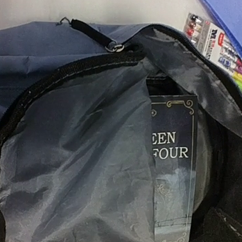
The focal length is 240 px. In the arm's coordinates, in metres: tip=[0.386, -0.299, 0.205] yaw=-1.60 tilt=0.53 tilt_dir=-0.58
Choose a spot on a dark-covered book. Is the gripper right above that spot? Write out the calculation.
Dark-covered book: pixel (172, 170)
Where the gripper would land: (73, 169)
Offset right in the image ≈ 0.131 m
Offset up in the image ≈ -0.030 m
Image right, in the arm's axes = (cos(yaw), sin(yaw)) = (cos(-1.60), sin(-1.60)) = (-0.029, -1.000)
Image up, in the arm's axes = (-sin(yaw), cos(yaw)) = (1.000, -0.029)
Move = offset right × image right + offset up × image up = 0.131 × (-0.029, -1.000) + (-0.030) × (1.000, -0.029) = (-0.034, -0.130) m
Goal = tip + move = (0.386, -0.299) + (-0.034, -0.130) = (0.352, -0.429) m
Length of the move = √((-0.034)² + (-0.130)²) = 0.134 m
Lined up (within 0.02 m)? 0.134 ≥ 0.02, so no
